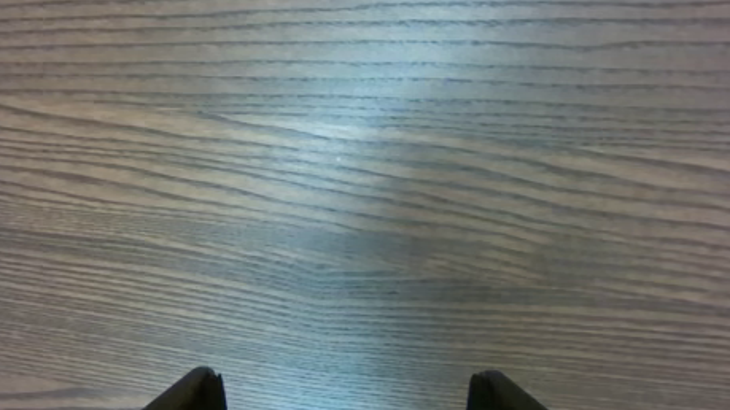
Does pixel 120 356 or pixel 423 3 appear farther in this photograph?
pixel 120 356

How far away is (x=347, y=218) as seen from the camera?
0.266 meters

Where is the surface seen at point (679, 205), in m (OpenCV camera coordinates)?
(0.152, 0.000, 0.255)

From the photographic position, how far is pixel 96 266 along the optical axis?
0.279 meters

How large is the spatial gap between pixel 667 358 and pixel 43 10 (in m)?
0.367

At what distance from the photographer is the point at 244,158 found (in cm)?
26.4

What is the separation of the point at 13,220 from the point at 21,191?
0.057 ft

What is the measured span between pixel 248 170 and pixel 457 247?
0.114 metres

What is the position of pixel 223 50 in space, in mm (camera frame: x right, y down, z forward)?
(-71, -78, 256)

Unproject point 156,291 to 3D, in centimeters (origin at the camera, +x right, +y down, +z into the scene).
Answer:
(-11.5, 4.8, 27.9)

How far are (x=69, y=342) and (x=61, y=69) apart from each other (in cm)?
15.3

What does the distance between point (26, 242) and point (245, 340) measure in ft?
0.444

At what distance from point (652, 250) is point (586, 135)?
0.218ft

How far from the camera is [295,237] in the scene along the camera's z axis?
0.269 metres

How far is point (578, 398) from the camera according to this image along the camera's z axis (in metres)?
0.274

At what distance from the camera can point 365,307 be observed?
0.896ft

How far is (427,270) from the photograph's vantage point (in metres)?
0.268

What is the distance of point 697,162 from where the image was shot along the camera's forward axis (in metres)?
0.251

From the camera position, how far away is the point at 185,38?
25.6 centimetres

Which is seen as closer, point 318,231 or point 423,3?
point 423,3
